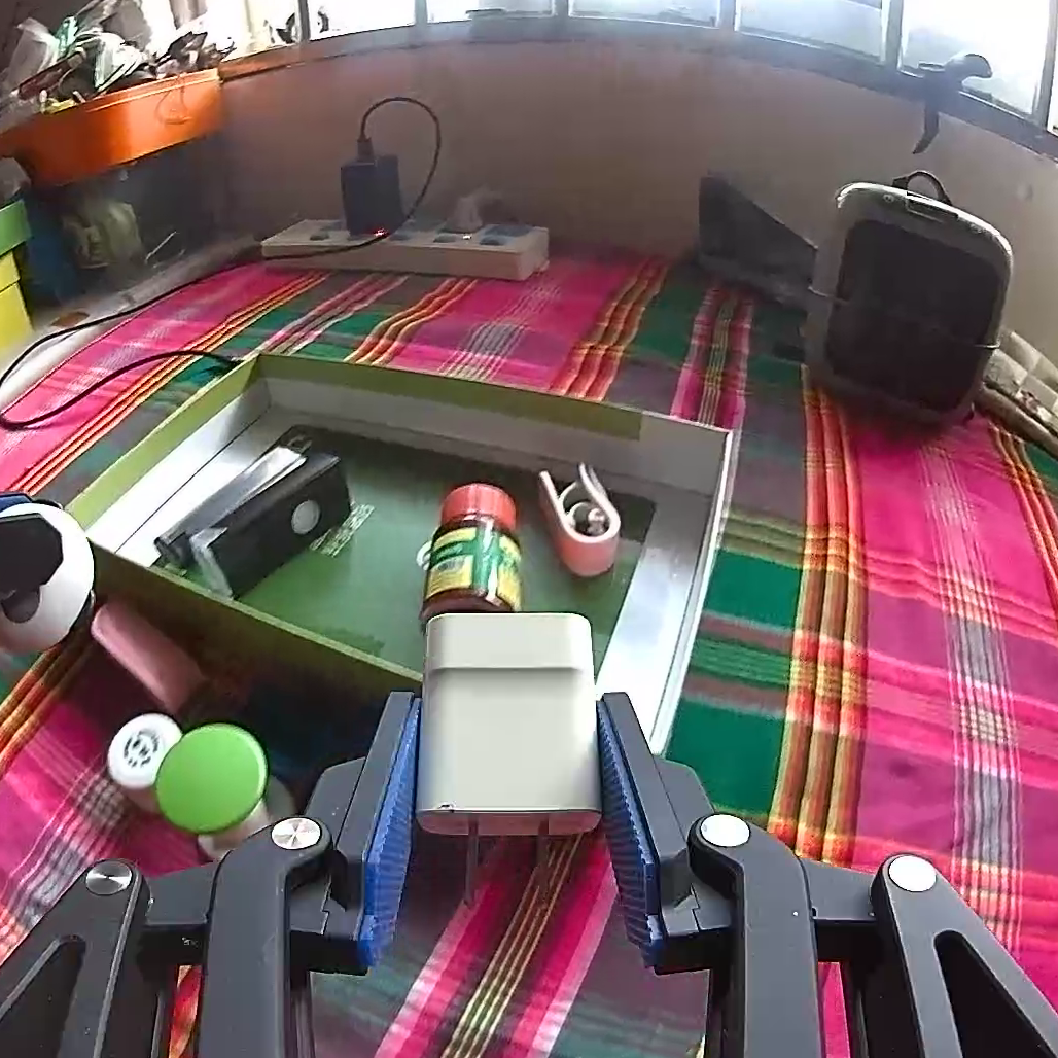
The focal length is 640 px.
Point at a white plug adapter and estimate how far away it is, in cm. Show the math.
Location: (512, 721)
Opposite edges: (421, 724), (596, 724)
Span in pixels = 596 − 421 = 175 px
True span ≈ 3.1 cm
Depth = focal length × true span / span in pixels = 640 × 3.1 / 175 = 11.3 cm
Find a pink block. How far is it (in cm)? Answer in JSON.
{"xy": [146, 655], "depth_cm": 18.7}
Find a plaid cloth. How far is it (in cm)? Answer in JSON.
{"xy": [970, 583], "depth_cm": 23.0}
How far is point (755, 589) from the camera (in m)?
0.232
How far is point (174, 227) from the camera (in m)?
0.564
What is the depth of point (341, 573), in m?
0.239
